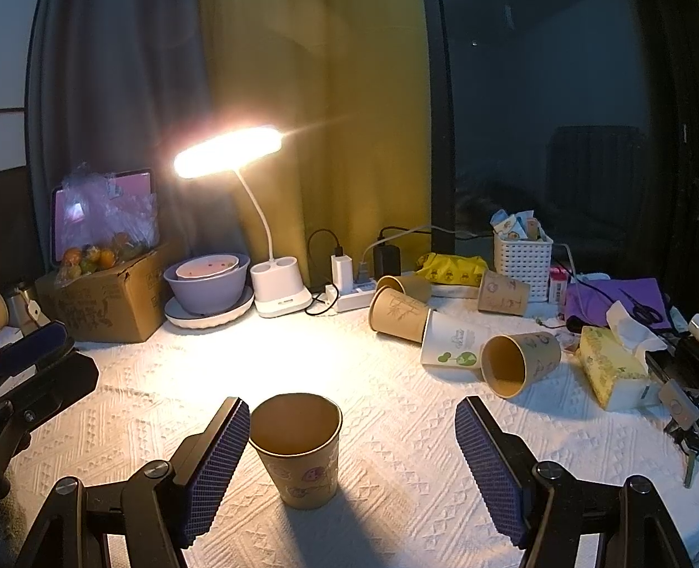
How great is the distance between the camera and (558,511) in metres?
0.050

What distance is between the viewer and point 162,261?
0.588 meters

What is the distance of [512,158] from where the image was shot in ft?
2.207

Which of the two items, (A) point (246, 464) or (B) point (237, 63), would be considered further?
(B) point (237, 63)

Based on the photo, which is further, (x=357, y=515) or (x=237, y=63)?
(x=237, y=63)

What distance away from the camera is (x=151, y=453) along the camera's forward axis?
0.291 m

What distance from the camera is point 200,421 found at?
0.344 m

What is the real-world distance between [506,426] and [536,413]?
0.041m

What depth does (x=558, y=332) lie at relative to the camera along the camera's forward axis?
0.454 meters

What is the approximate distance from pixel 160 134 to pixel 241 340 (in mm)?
456

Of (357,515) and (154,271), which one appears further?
(154,271)

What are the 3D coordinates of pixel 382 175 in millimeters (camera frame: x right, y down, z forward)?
(57, -192, 583)

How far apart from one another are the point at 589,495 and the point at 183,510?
0.324 ft

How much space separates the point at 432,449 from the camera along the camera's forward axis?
294 mm

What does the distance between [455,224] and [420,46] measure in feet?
1.208

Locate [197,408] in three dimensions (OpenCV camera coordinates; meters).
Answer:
(-0.184, 0.147, 0.366)

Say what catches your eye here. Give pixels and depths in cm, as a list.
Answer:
- lit desk lamp (277,290): 62.6 cm
- power strip (357,295): 59.9 cm
- tissue pack (612,367): 29.4 cm

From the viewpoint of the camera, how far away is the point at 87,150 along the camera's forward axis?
1.809 feet
